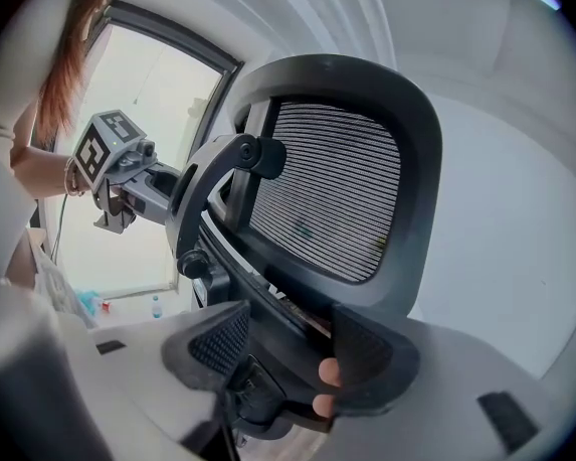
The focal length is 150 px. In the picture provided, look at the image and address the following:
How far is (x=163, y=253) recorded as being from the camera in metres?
0.894

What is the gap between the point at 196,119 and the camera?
692 mm

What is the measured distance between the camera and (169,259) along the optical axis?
3.033ft

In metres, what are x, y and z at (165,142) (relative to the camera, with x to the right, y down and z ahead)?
(-0.713, -0.511, 0.668)

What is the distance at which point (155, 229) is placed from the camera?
827mm

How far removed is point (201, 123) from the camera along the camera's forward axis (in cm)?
69.3

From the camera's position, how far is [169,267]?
94.1 cm

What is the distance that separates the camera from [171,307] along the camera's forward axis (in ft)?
3.166

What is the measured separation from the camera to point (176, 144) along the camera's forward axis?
0.700 m

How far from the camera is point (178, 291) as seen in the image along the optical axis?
0.972 meters
